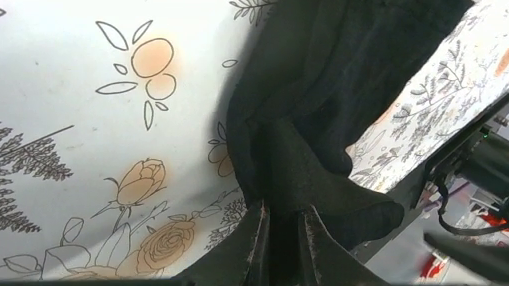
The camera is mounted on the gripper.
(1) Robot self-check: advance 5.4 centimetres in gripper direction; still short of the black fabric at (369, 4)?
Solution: no
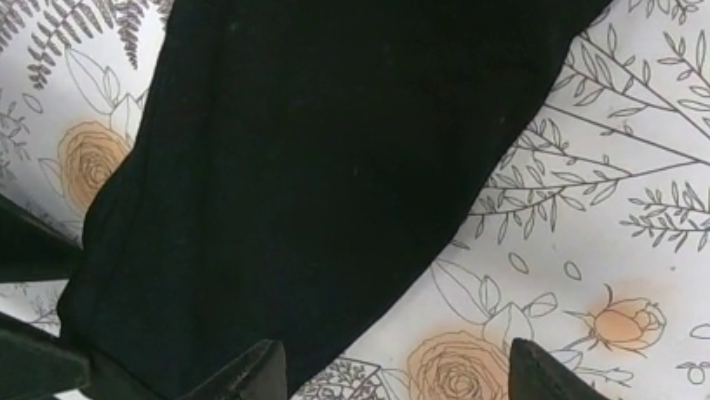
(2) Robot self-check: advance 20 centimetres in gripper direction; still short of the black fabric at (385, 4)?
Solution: no
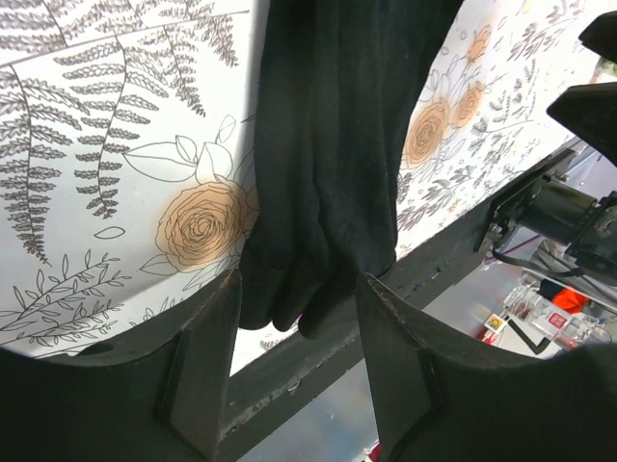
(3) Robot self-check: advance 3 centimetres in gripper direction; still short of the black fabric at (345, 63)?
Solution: yes
